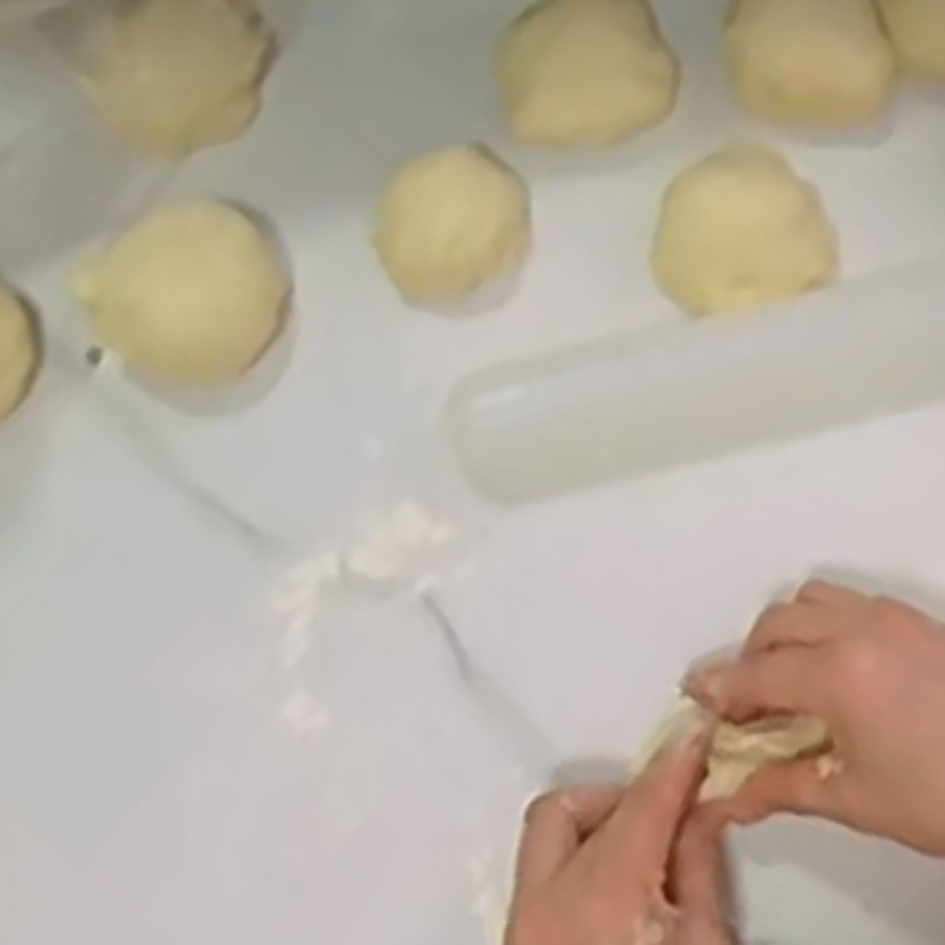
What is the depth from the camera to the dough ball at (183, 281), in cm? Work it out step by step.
Edge pixels: (74, 286), (292, 286)
Actual size parallel to the image plane ~ 7.9 cm
Size in pixels = 292 - 74 = 218 px
Focal length ~ 1560 px
Distance from the camera = focal length * actual size / size in pixels = 1560 * 7.9 / 218 = 56.5 cm
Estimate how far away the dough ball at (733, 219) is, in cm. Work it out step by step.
Edge pixels: (651, 251), (839, 252)
Actual size parallel to the image plane ~ 7.0 cm
Size in pixels = sqrt((839 - 651)**2 + (252 - 251)**2) = 188 px
Distance from the camera = focal length * actual size / size in pixels = 1560 * 7.0 / 188 = 58.1 cm
